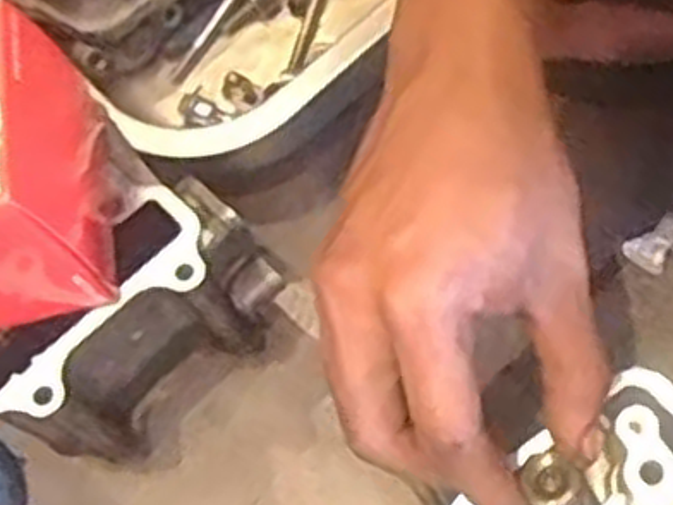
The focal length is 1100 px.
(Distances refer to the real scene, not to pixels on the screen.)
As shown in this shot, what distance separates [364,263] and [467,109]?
0.054m

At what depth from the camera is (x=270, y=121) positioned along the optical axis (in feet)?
1.474

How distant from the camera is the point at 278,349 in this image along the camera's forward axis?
47.7cm

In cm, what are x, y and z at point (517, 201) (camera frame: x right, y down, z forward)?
(5.1, -1.4, 30.8)

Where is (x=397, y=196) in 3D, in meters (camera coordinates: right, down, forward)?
(0.017, -0.016, 0.313)

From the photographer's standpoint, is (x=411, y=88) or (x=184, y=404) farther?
(x=184, y=404)

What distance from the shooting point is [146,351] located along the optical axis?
0.438 meters

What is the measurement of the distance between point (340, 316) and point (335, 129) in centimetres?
20.8

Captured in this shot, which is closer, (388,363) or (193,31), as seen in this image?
(388,363)

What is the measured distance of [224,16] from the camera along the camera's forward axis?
548mm

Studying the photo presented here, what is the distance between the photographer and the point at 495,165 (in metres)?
0.310

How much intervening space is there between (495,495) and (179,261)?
0.147m

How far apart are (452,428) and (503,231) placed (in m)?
0.058

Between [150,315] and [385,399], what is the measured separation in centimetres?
13.0

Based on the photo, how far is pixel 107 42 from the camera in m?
0.522

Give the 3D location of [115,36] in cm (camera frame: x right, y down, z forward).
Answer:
(-9.5, -9.5, 52.0)

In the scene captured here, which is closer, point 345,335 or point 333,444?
point 345,335

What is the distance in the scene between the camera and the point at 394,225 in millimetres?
310

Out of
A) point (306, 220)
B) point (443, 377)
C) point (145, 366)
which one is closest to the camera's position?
point (443, 377)

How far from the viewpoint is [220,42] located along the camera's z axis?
0.548 m

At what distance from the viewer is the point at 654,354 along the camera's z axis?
446mm

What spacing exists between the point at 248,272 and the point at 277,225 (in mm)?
69

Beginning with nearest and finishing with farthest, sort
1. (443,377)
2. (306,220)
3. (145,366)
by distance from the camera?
1. (443,377)
2. (145,366)
3. (306,220)
